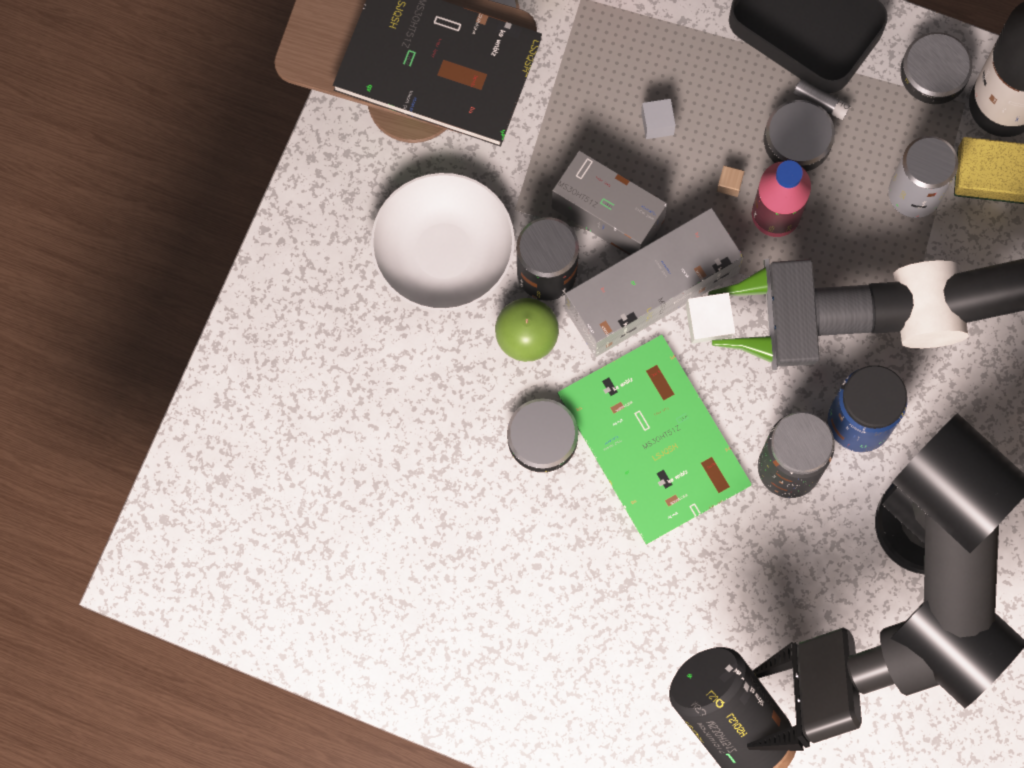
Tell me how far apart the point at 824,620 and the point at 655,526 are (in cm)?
22.8

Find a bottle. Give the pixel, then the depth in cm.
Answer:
(781, 198), 272.7 cm

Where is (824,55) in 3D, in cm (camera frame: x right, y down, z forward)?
(39.1, -41.1, 289.6)

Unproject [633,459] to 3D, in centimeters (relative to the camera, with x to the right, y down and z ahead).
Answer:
(14.6, 9.0, 277.2)

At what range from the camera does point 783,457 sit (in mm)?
2628

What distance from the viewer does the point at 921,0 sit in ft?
12.020

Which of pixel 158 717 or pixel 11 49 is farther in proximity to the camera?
pixel 11 49

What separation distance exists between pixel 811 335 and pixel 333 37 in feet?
2.162

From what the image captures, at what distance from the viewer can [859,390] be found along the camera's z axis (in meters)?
2.659

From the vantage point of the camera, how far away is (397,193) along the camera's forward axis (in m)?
2.819

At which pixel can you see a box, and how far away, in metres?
(653, 282), 2.757 metres

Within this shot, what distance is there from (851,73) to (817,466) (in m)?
0.537

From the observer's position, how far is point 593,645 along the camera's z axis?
2730 millimetres

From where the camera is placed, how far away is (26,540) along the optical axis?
347.6 centimetres

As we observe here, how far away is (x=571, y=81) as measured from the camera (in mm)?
2895

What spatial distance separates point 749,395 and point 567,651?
381 millimetres

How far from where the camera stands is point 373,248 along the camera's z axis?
110.27 inches

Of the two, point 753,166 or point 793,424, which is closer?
point 793,424
